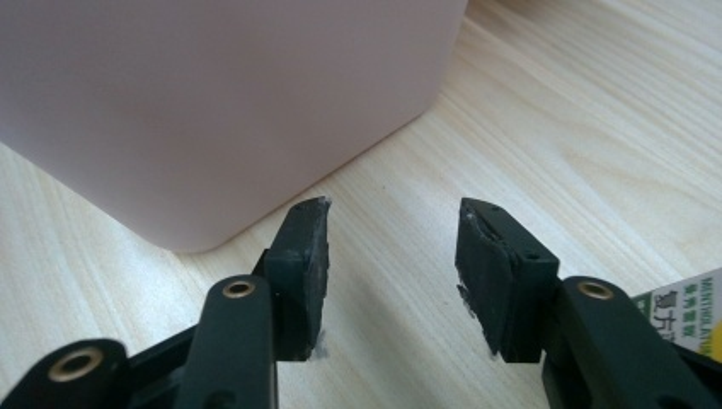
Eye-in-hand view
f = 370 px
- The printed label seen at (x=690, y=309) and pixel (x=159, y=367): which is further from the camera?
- the printed label seen at (x=690, y=309)
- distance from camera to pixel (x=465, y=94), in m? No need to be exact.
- 0.19 m
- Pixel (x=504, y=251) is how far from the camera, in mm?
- 78 mm
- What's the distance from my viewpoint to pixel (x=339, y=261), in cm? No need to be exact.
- 15 cm
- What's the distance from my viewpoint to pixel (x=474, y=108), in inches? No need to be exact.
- 7 in
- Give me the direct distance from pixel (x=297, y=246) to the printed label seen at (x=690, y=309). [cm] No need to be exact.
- 10 cm
